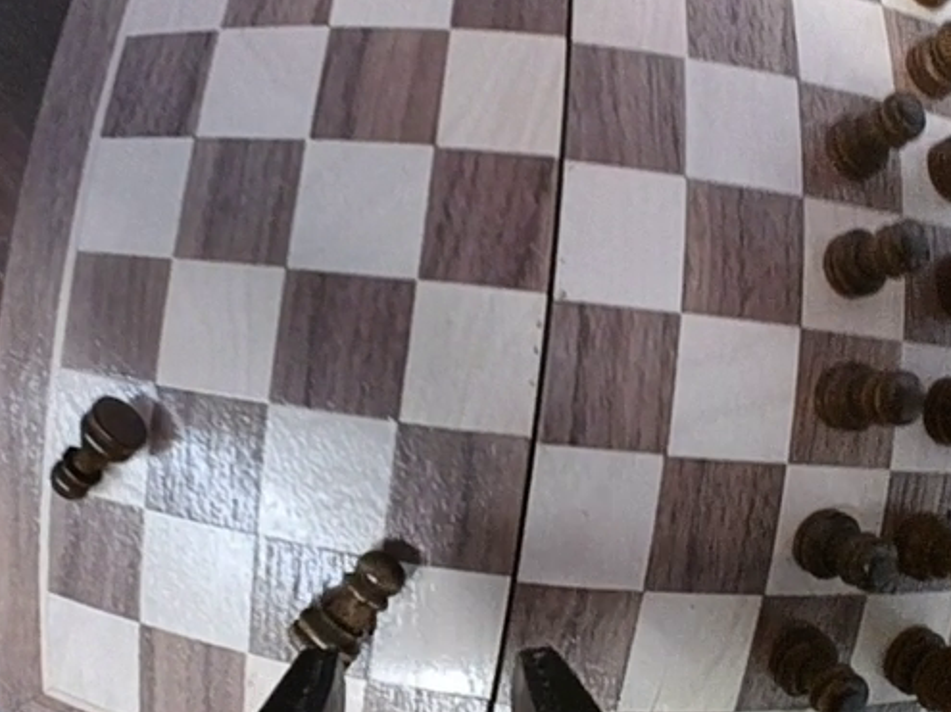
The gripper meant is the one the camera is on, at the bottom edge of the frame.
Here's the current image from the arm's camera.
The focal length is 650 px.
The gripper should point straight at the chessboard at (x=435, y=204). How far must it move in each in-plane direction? 0.2 cm to the right / 5.6 cm up
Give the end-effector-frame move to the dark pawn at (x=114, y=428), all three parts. 7.1 cm to the left / 1.2 cm up / 5.4 cm forward
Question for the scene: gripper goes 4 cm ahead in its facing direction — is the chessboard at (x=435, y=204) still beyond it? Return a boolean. True
